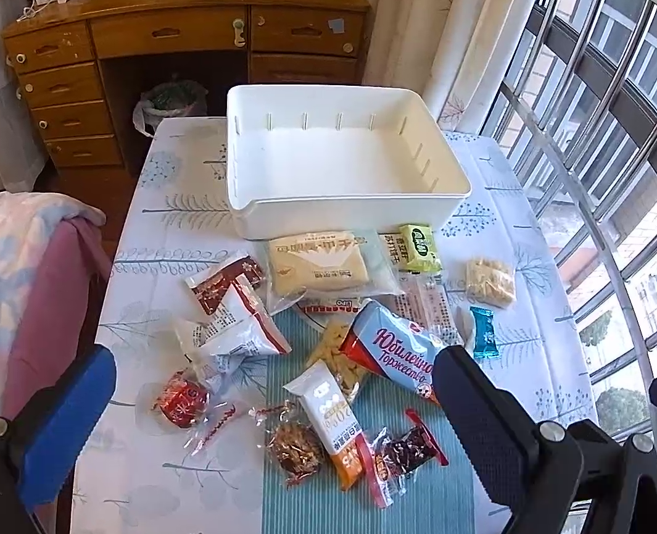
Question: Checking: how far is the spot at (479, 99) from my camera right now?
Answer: 61 cm

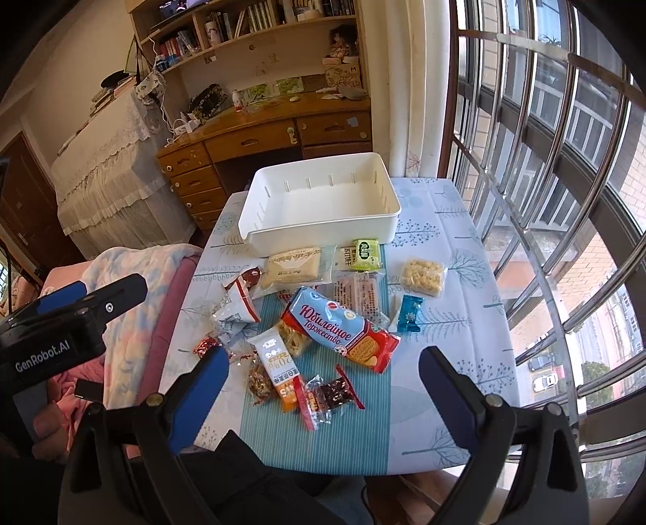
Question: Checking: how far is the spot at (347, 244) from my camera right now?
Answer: 48 cm

